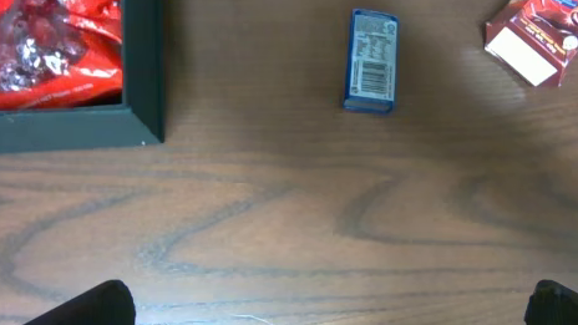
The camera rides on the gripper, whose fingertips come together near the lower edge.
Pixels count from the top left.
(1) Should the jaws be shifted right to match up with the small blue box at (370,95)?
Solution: yes
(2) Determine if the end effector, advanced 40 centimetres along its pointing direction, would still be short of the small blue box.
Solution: no
